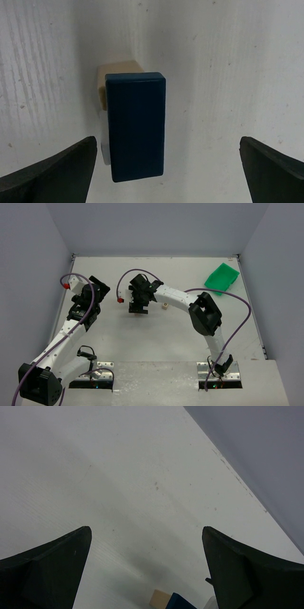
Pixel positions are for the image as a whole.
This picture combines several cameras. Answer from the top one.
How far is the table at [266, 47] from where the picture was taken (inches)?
Somewhere near 8.3in.
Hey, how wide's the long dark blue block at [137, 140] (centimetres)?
Roughly 2.9cm.
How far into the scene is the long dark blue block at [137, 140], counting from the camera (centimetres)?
I'd say 13.0cm.
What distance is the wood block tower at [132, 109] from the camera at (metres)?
About 0.122m.
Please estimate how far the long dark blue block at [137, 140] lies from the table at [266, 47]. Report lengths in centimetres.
About 14.7cm.
